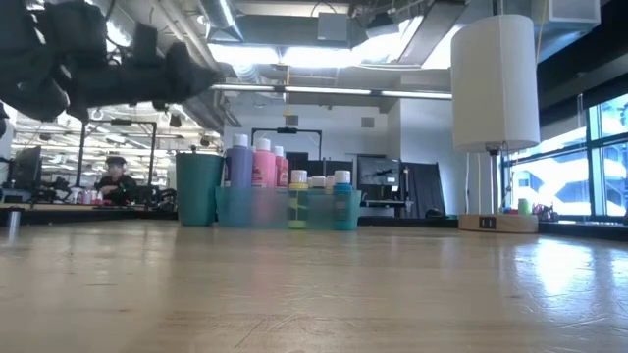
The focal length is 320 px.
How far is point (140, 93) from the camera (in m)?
0.460
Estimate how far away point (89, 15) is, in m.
0.431
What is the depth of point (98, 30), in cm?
43.9
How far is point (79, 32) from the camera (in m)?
0.417
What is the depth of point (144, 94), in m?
0.464
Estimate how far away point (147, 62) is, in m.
0.460
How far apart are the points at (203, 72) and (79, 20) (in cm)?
16.4
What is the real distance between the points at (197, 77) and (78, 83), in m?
0.146
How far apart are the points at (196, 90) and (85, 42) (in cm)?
14.6
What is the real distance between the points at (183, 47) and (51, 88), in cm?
16.8
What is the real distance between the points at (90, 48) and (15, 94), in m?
0.103
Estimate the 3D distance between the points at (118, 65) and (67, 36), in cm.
6.2
